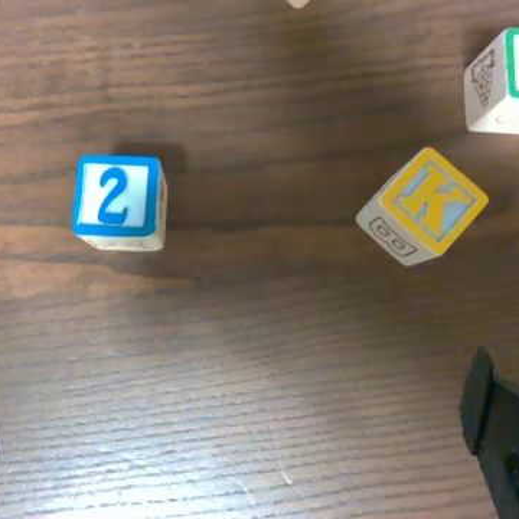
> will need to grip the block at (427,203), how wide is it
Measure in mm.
40 mm
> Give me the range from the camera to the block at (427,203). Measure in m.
0.168 m
